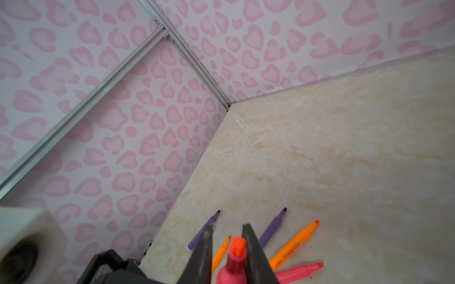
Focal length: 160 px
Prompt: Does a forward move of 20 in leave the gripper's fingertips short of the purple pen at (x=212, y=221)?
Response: nope

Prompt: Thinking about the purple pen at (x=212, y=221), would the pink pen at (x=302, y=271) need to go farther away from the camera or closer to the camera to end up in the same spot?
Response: farther

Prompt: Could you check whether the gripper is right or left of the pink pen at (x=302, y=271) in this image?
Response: left

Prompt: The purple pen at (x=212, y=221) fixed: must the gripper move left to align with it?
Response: yep

